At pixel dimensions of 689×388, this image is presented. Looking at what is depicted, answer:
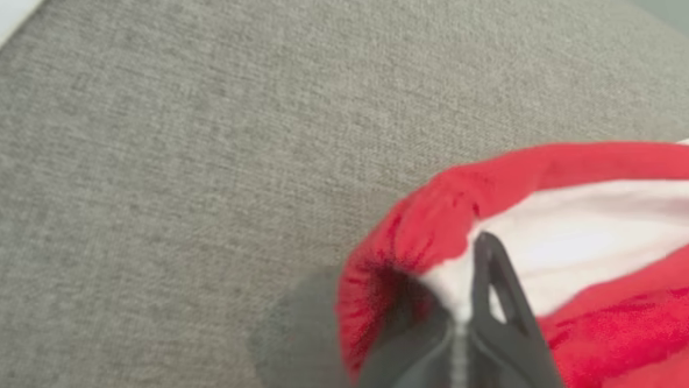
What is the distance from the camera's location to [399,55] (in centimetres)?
16.5

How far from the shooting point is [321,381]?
116 mm

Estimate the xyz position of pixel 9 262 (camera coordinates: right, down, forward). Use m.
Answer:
(-0.056, 0.012, 0.105)

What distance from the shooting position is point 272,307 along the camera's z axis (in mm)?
118

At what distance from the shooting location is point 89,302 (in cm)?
10.6

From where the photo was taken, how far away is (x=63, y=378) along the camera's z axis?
10.0 centimetres

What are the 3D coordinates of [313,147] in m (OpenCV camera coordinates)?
(-0.007, -0.011, 0.139)

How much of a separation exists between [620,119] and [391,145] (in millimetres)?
105

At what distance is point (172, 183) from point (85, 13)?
42 mm

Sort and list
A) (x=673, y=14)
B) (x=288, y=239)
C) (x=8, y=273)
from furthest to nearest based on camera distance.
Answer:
(x=673, y=14)
(x=288, y=239)
(x=8, y=273)

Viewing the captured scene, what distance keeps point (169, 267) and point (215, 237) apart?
0.036 feet

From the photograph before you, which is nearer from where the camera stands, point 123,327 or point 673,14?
point 123,327

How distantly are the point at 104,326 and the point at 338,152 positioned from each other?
63 millimetres

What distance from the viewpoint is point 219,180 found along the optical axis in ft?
0.414

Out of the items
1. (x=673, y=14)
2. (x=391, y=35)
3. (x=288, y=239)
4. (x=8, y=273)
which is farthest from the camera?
(x=673, y=14)

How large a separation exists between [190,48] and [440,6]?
8.5cm

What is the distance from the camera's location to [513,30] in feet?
0.641

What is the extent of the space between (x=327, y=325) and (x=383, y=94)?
6.6 cm

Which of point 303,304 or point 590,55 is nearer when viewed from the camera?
point 303,304

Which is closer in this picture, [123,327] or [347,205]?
[123,327]

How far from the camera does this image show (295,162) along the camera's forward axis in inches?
5.33

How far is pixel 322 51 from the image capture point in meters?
0.153

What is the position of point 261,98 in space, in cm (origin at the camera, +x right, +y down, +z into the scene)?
(-1.9, -2.2, 13.9)
